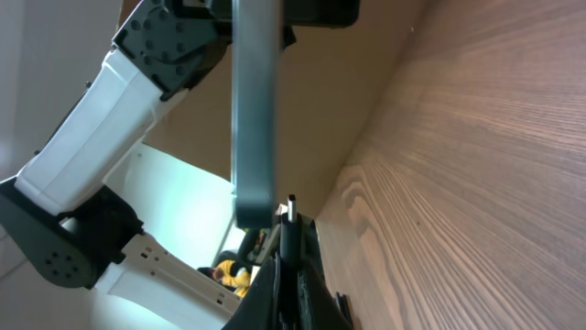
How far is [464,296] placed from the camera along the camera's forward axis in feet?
0.97

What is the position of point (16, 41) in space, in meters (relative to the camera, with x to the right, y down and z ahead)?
(-1.773, -0.798, 1.914)

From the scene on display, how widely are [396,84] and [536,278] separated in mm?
570

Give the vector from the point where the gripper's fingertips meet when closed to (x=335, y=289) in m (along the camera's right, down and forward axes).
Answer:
(0.091, 0.214, 0.496)

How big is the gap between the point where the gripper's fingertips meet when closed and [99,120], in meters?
0.24

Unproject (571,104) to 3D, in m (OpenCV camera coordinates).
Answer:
(0.260, -0.055, 0.272)

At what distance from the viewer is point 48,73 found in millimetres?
2003

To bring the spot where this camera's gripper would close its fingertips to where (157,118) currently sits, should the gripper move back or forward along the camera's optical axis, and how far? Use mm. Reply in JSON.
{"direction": "forward", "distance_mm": 167}

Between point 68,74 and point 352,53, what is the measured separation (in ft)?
6.90

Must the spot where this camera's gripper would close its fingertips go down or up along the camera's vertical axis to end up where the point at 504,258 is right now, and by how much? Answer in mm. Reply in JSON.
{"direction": "down", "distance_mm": 53}

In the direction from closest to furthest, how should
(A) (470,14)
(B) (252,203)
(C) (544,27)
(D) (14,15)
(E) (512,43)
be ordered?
(B) (252,203) < (C) (544,27) < (E) (512,43) < (A) (470,14) < (D) (14,15)

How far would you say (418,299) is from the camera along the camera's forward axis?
1.173ft

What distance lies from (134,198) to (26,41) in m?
1.32

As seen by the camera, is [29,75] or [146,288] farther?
[29,75]

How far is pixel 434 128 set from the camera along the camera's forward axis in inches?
18.91

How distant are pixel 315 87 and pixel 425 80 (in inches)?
12.01

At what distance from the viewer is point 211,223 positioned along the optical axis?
2596 millimetres

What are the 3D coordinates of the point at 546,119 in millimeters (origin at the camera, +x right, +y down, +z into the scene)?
(253, -44, 290)

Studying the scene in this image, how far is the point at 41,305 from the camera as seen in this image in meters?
2.50

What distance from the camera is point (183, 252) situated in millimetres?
2667

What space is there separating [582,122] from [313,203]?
0.70 meters

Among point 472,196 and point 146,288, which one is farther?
point 472,196

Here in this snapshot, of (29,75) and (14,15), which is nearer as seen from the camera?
(14,15)

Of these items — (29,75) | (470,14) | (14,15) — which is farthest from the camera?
(29,75)

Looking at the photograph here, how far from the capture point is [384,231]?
1.653 feet

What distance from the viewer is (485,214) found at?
1.031 feet

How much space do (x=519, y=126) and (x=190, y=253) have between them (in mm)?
2745
